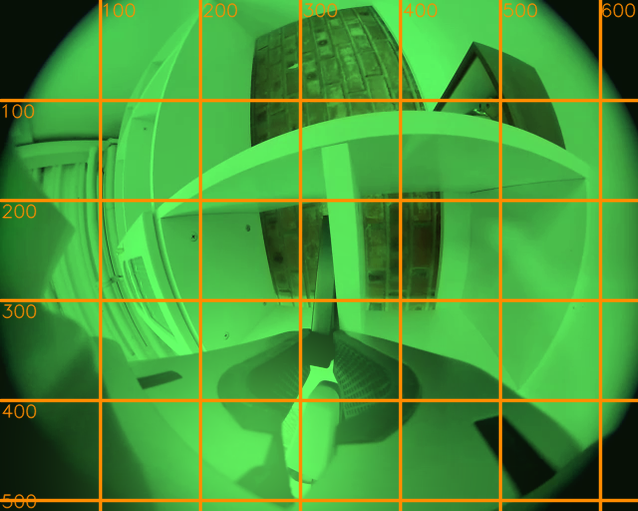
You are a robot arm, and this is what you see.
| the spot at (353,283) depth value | 3.4 inches |
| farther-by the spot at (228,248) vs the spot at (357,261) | 7.0 inches |
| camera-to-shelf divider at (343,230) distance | 3.1 inches |
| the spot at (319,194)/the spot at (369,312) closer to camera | the spot at (319,194) |
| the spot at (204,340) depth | 7.5 inches |
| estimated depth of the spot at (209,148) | 8.4 inches |
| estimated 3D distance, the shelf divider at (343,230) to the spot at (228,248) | 10.2 inches |
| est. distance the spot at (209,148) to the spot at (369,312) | 19.1 inches |
